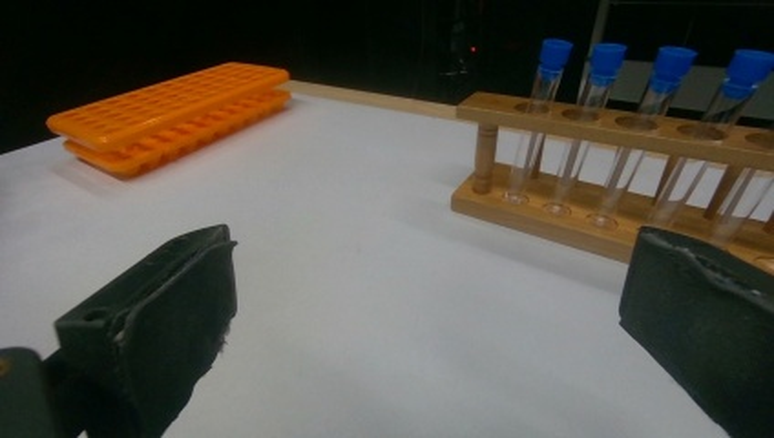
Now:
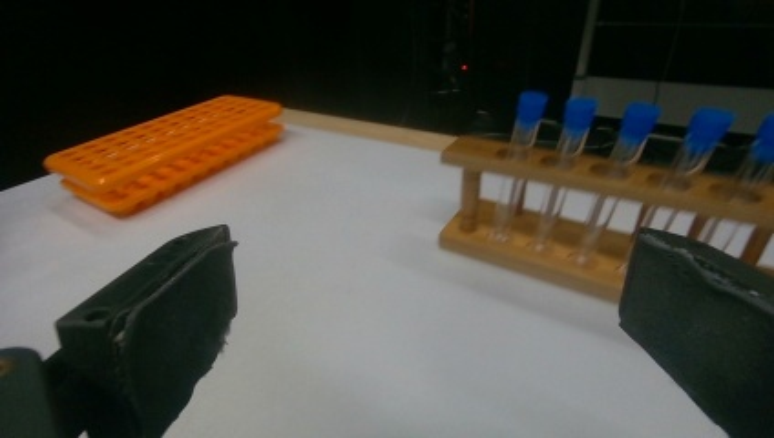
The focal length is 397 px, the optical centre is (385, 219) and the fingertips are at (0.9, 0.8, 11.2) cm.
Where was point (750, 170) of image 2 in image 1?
out of view
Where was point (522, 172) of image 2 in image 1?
[542, 125]
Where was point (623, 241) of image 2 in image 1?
[644, 203]
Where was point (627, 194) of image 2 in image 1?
[654, 146]
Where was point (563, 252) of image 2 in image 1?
[581, 213]
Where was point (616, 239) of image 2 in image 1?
[637, 201]
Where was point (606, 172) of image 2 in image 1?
[633, 124]
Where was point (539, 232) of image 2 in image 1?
[556, 194]
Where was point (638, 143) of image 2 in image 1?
[669, 90]
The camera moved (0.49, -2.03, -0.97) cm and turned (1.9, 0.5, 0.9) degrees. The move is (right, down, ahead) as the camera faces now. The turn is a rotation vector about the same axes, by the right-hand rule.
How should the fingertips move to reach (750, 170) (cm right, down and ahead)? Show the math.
Match in image 1: out of view, so can't triangulate
Estimated depth ~ 20.4 cm
Right of the camera ~ 19.0 cm
Down from the camera ~ -2.5 cm
From the fingertips = (right, down, depth) - fingertips = (19.0, -2.5, 20.4) - (0.9, 0.8, 11.2) = (18.1, -3.3, 9.2) cm
Is that point where the fingertips would close? no
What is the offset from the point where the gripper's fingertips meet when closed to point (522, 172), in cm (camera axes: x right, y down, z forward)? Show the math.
Match in image 1: (542, 125)
Lens distortion: small
With the camera's turn undone = (542, 125) rotated by (-1.9, -0.5, -0.9) degrees = (535, 137)
Disparity in y = 137 - 172 = -35 px
Pixels from centre = 137 - 219 = -82 px
Depth = (focal length * move down - pixels from centre * move ahead) / disparity = (397 * (-2.03) - (-82) * (-0.97)) / (-35) = (-805.91 - 79.54) / (-35) = -885.45 / (-35) = 25.3 cm
Right of the camera = (x - centre x) * depth / focal length = (522 - 385) * 25.3 / 397 = 8.7 cm
Down from the camera = (y - centre y) * depth / focal length = (172 - 219) * 25.3 / 397 = -3.0 cm
From the fingertips = (right, down, depth) - fingertips = (8.7, -3.0, 25.3) - (0.9, 0.8, 11.2) = (7.8, -3.8, 14.1) cm
Is that point where the fingertips would close? no
